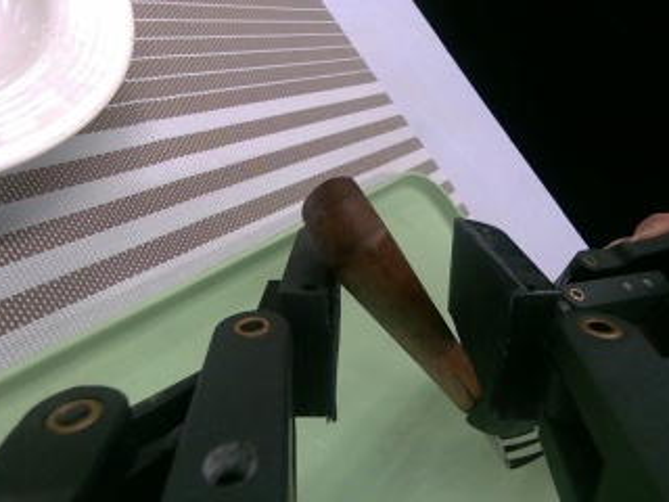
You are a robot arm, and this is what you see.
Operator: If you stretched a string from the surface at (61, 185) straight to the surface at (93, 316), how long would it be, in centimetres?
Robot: roughly 5.8 cm
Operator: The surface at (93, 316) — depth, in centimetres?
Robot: roughly 17.3 cm
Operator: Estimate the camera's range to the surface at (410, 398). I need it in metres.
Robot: roughly 0.244 m
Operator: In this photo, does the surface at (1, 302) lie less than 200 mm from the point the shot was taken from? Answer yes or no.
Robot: yes
